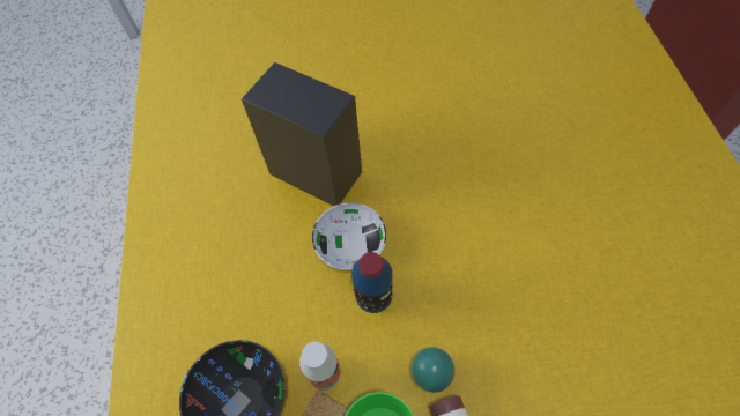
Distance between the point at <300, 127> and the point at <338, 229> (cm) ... 19.1 cm
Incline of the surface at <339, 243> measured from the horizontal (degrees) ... 1 degree
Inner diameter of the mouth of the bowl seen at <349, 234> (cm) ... 10.6 cm
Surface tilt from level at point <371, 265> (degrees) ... 0 degrees
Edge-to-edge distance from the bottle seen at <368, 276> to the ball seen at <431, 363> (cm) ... 8.0 cm
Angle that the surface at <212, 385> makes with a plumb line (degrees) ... 46 degrees
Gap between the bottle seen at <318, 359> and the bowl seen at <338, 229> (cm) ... 11.7 cm
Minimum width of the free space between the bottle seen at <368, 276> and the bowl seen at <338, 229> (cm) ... 0.7 cm
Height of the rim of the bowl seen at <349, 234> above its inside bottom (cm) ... 3.0 cm
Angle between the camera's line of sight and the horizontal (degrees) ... 60 degrees
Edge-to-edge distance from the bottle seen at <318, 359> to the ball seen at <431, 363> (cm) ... 9.3 cm
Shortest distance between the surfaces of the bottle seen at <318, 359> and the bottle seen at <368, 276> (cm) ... 7.9 cm
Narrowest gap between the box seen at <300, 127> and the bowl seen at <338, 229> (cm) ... 1.3 cm
